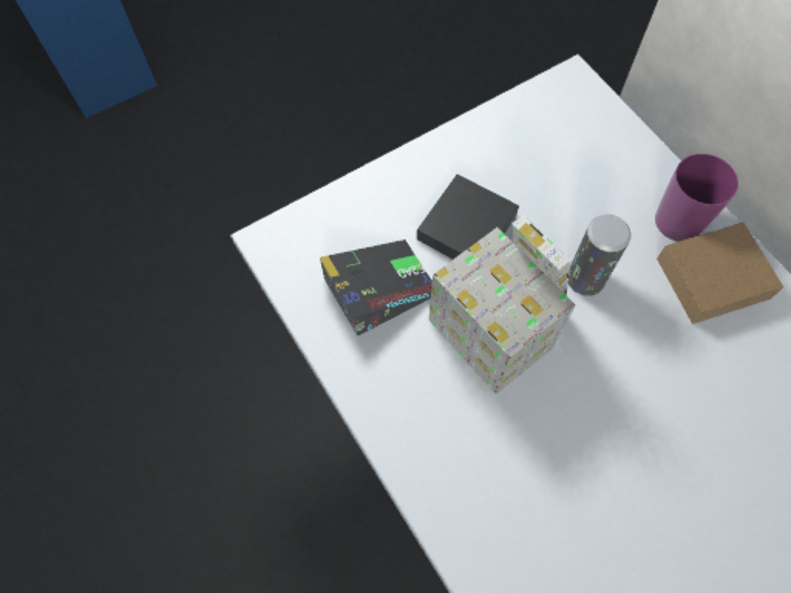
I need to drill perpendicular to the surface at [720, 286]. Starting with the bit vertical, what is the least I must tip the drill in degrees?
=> 0
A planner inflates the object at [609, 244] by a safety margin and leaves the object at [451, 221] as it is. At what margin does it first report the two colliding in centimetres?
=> 10
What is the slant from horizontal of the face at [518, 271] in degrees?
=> 0
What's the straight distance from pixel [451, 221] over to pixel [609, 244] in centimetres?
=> 23
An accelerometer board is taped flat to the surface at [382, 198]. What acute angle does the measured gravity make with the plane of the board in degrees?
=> 90
